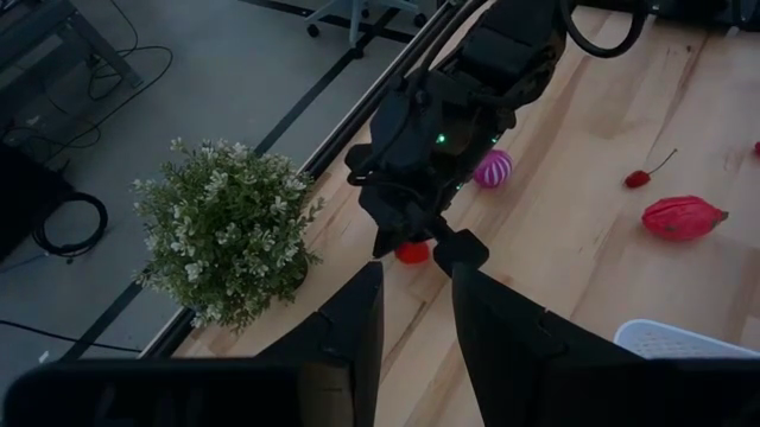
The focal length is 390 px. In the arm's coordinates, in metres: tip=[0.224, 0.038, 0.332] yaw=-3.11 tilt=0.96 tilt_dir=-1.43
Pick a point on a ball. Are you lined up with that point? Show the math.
Ball: pixel (494, 170)
Going straight down, the gripper lands at: (445, 423)
Gap right in the picture ≈ 0.088 m
Gap up in the picture ≈ 0.276 m
Picture right, in the arm's axes = (cos(yaw), sin(yaw)) = (cos(-3.11), sin(-3.11)) = (-1.000, -0.032)
Picture up, in the arm's axes = (-sin(yaw), cos(yaw)) = (0.032, -1.000)
Move = gap right × picture right + gap up × picture up = 0.088 × (-1.000, -0.032) + 0.276 × (0.032, -1.000) = (-0.079, -0.279) m
Goal = tip + move = (0.224, 0.038) + (-0.079, -0.279) = (0.145, -0.241) m
Distance to move = √((-0.079)² + (-0.279)²) = 0.290 m
Lined up (within 0.02 m)? 0.290 ≥ 0.02, so no
